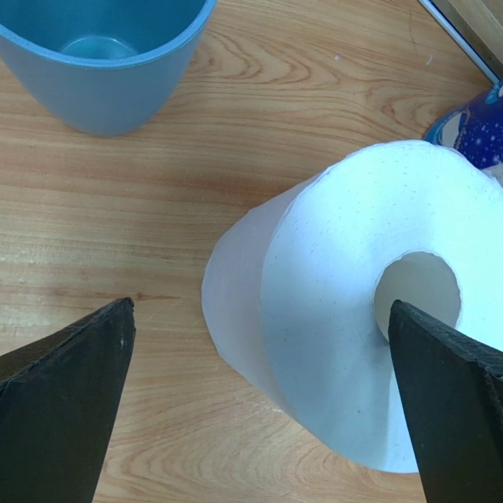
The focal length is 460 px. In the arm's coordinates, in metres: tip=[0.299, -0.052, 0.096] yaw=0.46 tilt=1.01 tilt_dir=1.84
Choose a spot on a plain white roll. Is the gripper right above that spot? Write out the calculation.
Plain white roll: pixel (334, 304)
Going straight down, the gripper lands at: (260, 313)
Offset right in the image ≈ 0.021 m
Offset up in the image ≈ 0.003 m
Image right, in the arm's axes = (cos(yaw), sin(yaw)) = (cos(0.46), sin(0.46)) = (0.896, 0.444)
Image up, in the arm's axes = (-sin(yaw), cos(yaw)) = (-0.444, 0.896)
Move = offset right * image right + offset up * image up = 0.021 * (0.896, 0.444) + 0.003 * (-0.444, 0.896) = (0.017, 0.012) m
Goal = tip + move = (0.299, -0.052) + (0.017, 0.012) = (0.316, -0.040) m
Distance to move = sqrt(0.017^2 + 0.012^2) = 0.021 m
Lined up (within 0.02 m)? 0.021 >= 0.02, so no
